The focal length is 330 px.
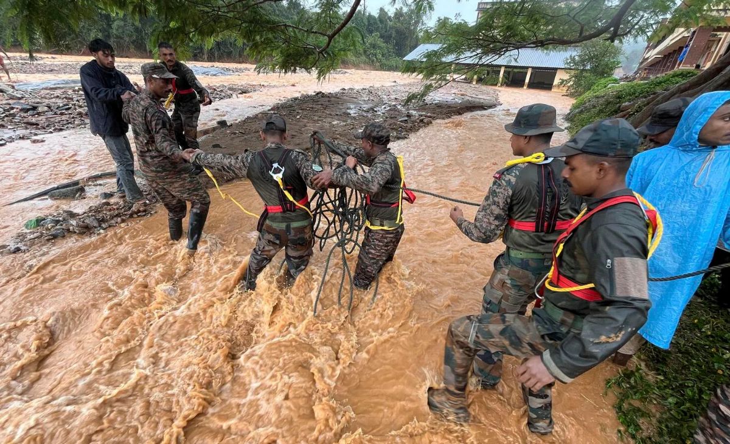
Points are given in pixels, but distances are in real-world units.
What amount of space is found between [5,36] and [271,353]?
584 centimetres

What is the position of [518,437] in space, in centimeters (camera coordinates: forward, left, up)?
(244, -114, -159)

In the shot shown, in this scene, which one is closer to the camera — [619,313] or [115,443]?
[619,313]

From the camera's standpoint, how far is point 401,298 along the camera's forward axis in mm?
3787

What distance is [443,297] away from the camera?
3.94 metres

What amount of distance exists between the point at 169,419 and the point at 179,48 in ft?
22.8

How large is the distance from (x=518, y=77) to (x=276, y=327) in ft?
115

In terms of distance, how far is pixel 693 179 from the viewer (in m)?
2.24

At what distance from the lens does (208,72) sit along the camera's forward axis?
957 inches

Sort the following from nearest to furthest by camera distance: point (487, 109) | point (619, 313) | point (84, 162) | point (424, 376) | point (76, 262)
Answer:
point (619, 313), point (424, 376), point (76, 262), point (84, 162), point (487, 109)

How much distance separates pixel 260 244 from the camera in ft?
11.1

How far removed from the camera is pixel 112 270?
162 inches

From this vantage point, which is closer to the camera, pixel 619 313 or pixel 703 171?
pixel 619 313

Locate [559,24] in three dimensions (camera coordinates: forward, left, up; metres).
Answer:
(7.61, -4.50, 4.56)

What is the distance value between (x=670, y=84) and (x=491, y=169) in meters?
6.92

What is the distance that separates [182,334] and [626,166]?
3.84 metres

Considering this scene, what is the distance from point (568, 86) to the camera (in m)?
24.2

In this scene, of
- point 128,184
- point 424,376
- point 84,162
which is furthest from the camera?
point 84,162

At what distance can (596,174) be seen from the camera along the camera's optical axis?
160 cm

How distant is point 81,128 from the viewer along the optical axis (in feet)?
32.1

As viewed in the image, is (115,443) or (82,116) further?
(82,116)

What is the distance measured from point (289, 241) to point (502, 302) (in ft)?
6.71

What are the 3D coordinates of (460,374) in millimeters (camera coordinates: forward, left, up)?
(2301, -668, -1063)
